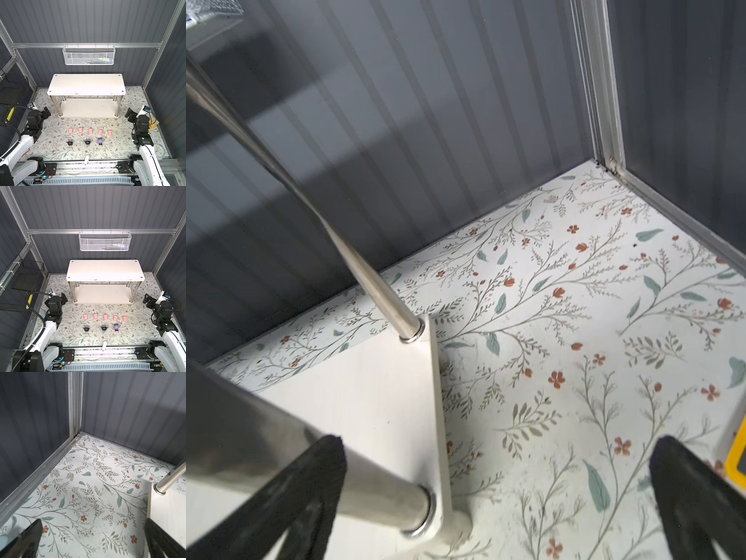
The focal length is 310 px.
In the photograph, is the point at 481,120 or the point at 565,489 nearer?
the point at 565,489

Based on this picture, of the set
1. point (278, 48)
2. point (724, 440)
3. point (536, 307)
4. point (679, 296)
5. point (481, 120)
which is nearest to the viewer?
point (724, 440)

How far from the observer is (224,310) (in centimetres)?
62.3

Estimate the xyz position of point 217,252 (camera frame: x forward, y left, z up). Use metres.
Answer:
(0.556, 0.399, 0.042)

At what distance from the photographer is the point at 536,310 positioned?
1.226 ft

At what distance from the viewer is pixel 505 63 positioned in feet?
1.47

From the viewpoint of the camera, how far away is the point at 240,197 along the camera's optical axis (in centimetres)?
50.9

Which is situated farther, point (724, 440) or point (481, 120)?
point (481, 120)

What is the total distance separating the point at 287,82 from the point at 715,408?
1.904 feet

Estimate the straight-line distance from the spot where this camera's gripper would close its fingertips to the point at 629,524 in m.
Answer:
0.20

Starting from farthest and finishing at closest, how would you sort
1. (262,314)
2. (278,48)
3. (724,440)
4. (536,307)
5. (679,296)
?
(262,314)
(278,48)
(536,307)
(679,296)
(724,440)

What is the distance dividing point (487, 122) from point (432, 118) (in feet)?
0.27

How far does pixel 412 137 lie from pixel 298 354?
367 mm

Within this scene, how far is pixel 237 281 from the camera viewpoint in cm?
59.2

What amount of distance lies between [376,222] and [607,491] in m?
0.49

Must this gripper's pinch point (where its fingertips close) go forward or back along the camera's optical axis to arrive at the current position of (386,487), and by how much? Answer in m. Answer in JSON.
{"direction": "forward", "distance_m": 0.101}

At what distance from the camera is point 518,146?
0.52m

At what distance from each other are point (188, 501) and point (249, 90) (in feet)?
1.44

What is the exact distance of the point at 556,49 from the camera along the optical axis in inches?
17.50

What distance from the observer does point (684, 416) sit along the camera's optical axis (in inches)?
9.42

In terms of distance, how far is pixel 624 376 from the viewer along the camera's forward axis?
0.916 ft

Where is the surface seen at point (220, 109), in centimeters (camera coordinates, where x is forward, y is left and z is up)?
(19.6, 14.0, 9.3)

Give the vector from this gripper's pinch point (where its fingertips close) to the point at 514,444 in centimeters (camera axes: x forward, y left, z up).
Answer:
(19.4, -3.7, -9.3)

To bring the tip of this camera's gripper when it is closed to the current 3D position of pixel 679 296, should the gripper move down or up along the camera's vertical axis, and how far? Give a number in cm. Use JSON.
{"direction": "up", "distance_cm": 3.3}

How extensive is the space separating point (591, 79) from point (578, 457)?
0.49 meters

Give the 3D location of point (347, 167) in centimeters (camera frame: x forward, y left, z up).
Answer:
(50.3, 17.9, 16.4)

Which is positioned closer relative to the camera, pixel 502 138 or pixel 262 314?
pixel 502 138
